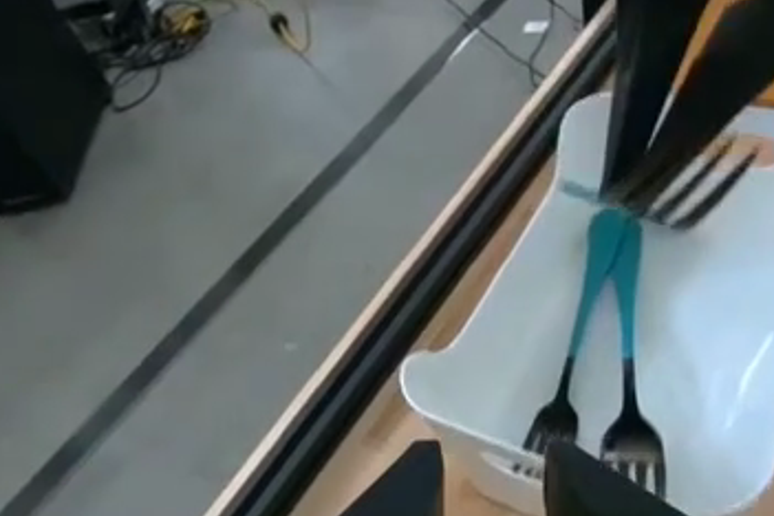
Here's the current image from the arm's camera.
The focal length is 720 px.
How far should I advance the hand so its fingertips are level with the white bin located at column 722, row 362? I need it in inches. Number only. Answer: 8.5
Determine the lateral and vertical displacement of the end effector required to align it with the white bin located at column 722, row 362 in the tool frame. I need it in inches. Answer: right 5.0; down 2.6
